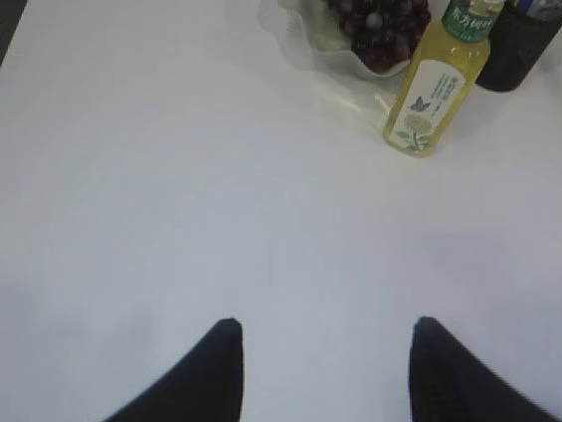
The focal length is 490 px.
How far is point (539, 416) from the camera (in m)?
0.077
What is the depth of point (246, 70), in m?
0.546
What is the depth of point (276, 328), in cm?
41.9
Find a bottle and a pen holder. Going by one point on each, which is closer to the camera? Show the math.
Bottle: pixel (450, 59), depth ≈ 41.6 cm
Pen holder: pixel (520, 37), depth ≈ 52.9 cm
Depths: 41.6 < 52.9
Closer: bottle
